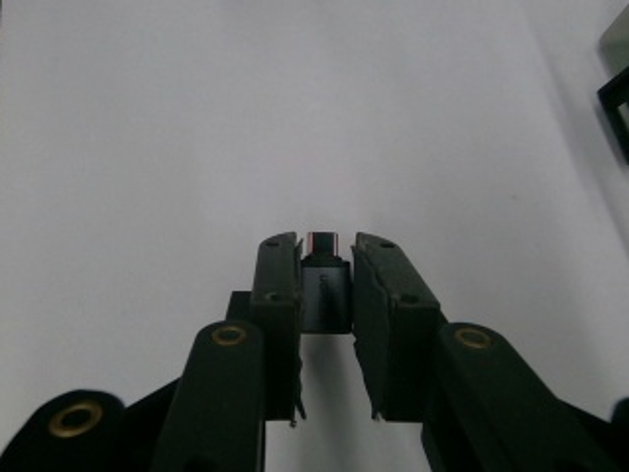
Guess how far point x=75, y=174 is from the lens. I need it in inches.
5.5 in

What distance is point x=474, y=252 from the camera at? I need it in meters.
0.134 m

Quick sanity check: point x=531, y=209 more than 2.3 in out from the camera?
yes

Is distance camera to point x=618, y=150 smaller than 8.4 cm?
no

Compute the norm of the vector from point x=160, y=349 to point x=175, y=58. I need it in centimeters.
10.6 cm

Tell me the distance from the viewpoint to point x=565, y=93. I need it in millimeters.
154 mm

